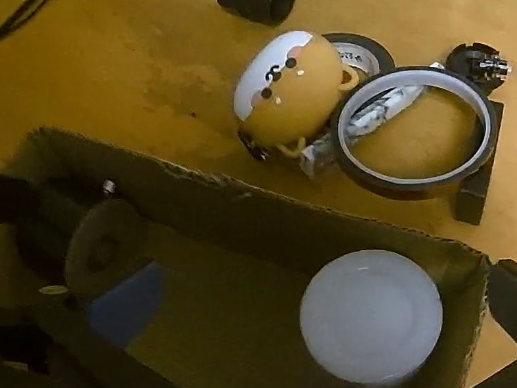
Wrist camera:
(1) What is the distance between the camera and the white-lidded jar? I need it in m. Number only.
Solution: 0.188
(2) How wide is the white-lidded jar from the gripper's point of view? I need it in m. Number only.
Solution: 0.055
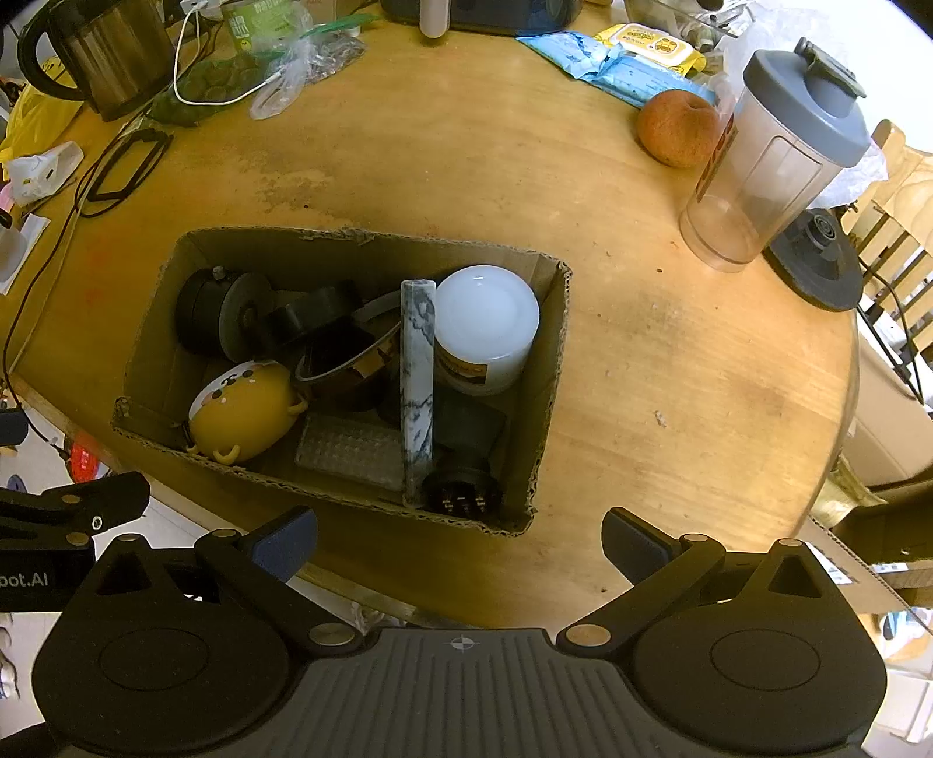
(3) What is the distance between the camera and the yellow cartoon-faced toy? I need it in m. Number only.
Solution: 0.212
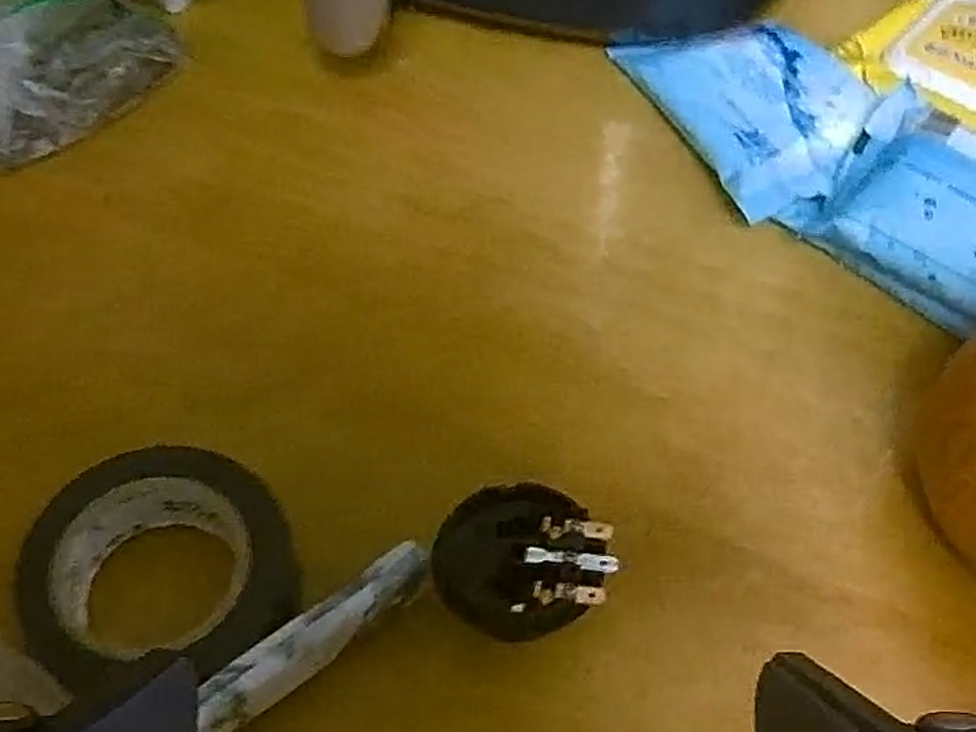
(4) What is the distance between the camera and the speckled stick? I need it in m. Number only.
Solution: 0.231
